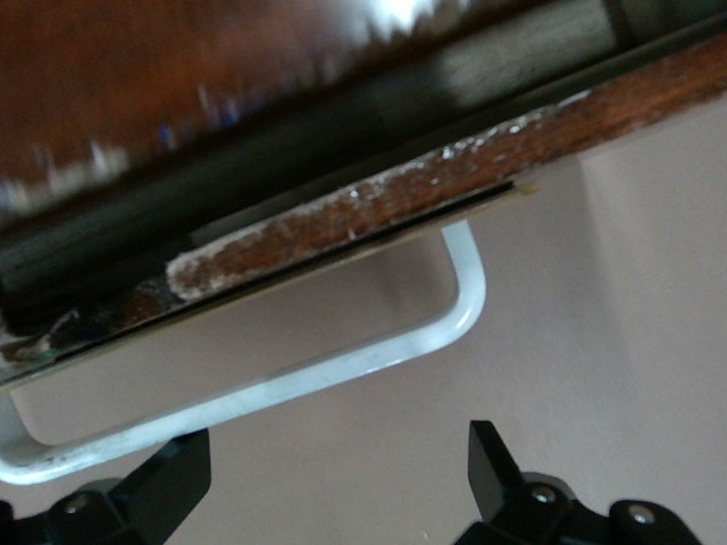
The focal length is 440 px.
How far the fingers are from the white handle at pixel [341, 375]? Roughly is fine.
0.04 m.
